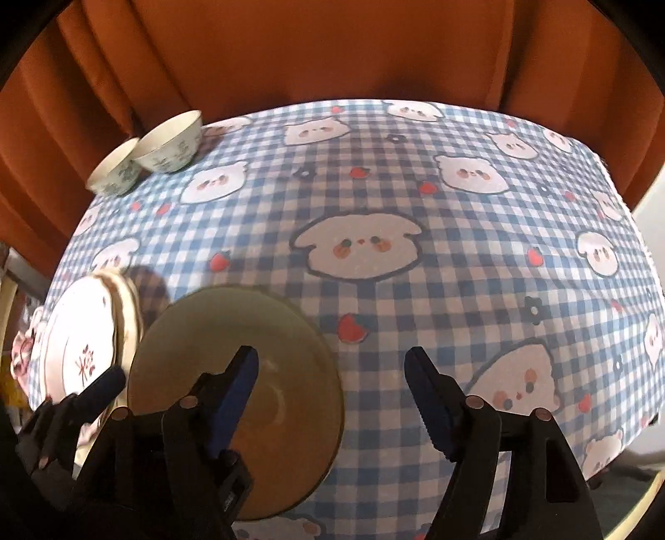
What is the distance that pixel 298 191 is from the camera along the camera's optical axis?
269 millimetres

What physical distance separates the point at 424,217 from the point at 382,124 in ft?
0.672

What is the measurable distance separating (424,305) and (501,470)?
0.157 metres

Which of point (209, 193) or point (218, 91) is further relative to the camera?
point (218, 91)

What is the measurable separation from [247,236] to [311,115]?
27.3 centimetres

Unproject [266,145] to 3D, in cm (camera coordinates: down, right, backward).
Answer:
(-20.6, -9.5, -32.8)

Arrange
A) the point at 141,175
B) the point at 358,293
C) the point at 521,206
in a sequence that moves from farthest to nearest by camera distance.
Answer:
the point at 141,175 > the point at 521,206 > the point at 358,293

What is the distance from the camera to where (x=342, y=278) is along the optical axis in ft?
0.699

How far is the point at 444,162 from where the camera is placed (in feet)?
0.921

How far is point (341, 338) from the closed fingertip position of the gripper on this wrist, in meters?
0.061

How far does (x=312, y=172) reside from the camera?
0.932 feet

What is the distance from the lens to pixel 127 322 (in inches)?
6.40

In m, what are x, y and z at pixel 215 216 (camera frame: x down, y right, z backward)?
(-0.079, -0.131, -0.265)

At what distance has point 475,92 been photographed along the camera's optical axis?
12.43 inches

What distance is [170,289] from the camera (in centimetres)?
22.5

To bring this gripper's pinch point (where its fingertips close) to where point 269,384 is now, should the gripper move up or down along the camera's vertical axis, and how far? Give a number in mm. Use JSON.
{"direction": "down", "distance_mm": 26}

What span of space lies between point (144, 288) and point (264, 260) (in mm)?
147

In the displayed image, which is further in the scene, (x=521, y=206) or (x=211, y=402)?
(x=521, y=206)

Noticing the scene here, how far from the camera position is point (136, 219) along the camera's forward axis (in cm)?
28.9

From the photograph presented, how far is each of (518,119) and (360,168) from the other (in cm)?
39.7

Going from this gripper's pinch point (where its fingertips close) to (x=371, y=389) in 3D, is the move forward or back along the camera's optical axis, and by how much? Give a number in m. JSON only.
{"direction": "forward", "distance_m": 0.042}

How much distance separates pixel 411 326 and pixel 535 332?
122mm

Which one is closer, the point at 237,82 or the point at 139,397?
the point at 139,397

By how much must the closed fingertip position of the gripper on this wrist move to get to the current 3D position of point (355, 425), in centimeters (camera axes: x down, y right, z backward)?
(6.2, 1.6, -3.0)

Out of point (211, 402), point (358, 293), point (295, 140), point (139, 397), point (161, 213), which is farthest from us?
point (295, 140)

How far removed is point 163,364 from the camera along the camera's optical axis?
0.126 meters

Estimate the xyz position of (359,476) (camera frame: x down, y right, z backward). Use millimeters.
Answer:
(133, 20, -141)
